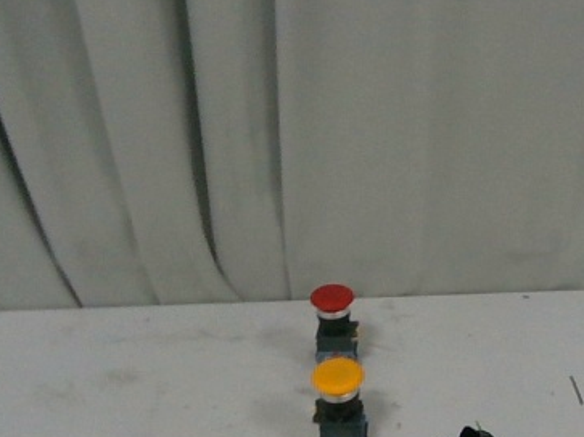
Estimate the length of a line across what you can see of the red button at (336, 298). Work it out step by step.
True span ≈ 3.6 cm
Edge pixels: (311, 298), (353, 298)
Span in the image = 353 - 311 = 42 px
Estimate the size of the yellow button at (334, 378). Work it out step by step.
True span ≈ 3.6 cm
Edge pixels: (312, 378), (362, 378)
Span in the image = 362 - 312 = 50 px
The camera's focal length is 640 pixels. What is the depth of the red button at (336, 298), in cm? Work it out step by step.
Distance from the camera = focal length · true span / span in the image = 640 · 3.6 / 42 = 54.9 cm
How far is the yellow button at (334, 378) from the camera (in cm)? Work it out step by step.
Distance from the camera = focal length · true span / span in the image = 640 · 3.6 / 50 = 46.1 cm
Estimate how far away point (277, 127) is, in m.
0.553
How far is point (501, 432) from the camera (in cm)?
51.0
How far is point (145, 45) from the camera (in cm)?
49.9
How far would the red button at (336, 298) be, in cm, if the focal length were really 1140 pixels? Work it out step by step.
Distance from the camera = focal length · true span / span in the image = 1140 · 3.6 / 42 = 97.7 cm
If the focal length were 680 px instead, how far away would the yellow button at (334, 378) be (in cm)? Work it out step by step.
Distance from the camera = focal length · true span / span in the image = 680 · 3.6 / 50 = 49.0 cm
